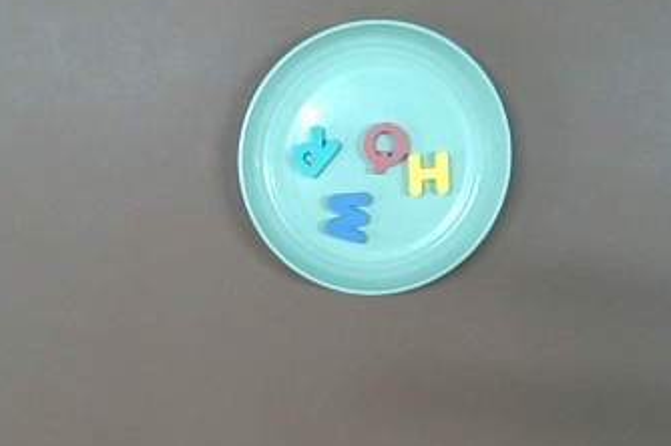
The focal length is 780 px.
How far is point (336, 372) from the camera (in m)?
0.636
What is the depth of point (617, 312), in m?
0.608
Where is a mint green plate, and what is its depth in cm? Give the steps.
Pixel: (360, 75)
Edge pixels: (374, 21), (374, 294)
Apparent size = 294 - 21 = 273 px
True size ≈ 20.0 cm
Distance = focal length × true size / apparent size = 780 × 20.0 / 273 = 57.1 cm
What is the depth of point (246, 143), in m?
0.580
